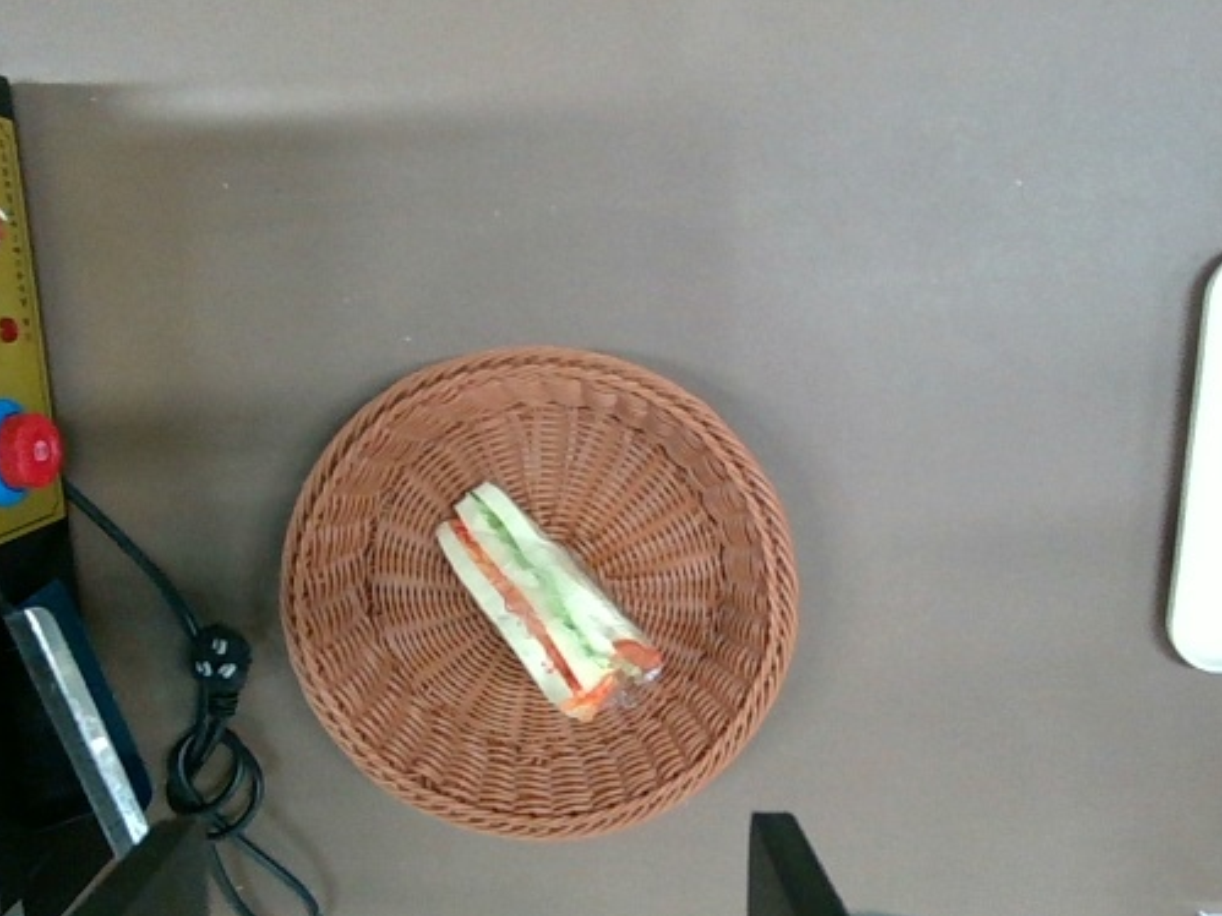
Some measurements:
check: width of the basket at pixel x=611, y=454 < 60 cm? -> Yep
